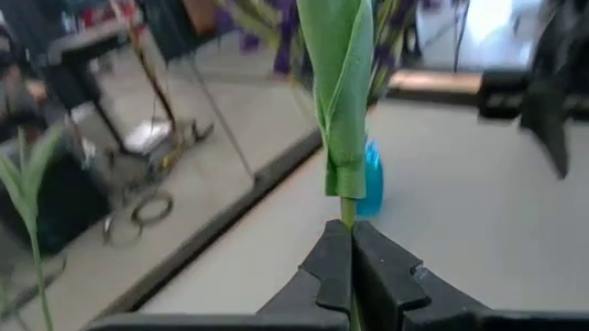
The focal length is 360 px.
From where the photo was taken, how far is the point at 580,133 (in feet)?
1.84

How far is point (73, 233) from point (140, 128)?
107.5cm

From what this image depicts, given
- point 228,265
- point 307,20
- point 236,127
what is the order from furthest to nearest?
point 236,127
point 228,265
point 307,20

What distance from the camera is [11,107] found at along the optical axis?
2.23m

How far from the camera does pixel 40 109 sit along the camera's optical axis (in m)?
2.33

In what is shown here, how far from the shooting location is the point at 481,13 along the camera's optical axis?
11.841 ft

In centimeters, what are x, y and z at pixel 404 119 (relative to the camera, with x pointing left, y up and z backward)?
(-23.2, 9.7, -74.3)

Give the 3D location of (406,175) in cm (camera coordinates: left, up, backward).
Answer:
(-18.9, -1.7, -59.0)

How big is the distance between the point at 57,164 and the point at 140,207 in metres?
0.54

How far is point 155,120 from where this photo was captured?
3.18 m

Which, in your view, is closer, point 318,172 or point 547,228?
point 547,228

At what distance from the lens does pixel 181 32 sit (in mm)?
4464

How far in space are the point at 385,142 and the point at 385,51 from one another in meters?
0.33

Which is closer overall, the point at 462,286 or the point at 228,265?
the point at 462,286

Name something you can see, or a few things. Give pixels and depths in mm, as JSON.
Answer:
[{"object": "folded leaf", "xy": [340, 87], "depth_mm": 101}]

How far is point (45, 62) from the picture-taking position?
7.996 feet

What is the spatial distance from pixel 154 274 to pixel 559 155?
1.708ft

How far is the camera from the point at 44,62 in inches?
95.69
